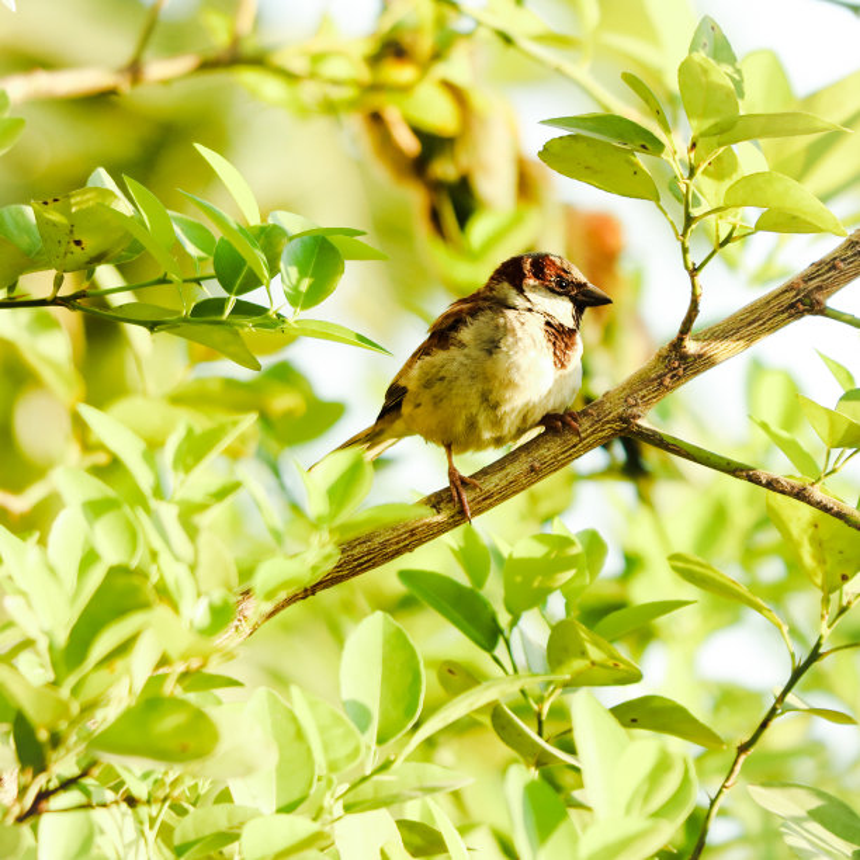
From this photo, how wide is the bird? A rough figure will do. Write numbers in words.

Six centimetres

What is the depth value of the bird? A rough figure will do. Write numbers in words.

Sixty-seven centimetres

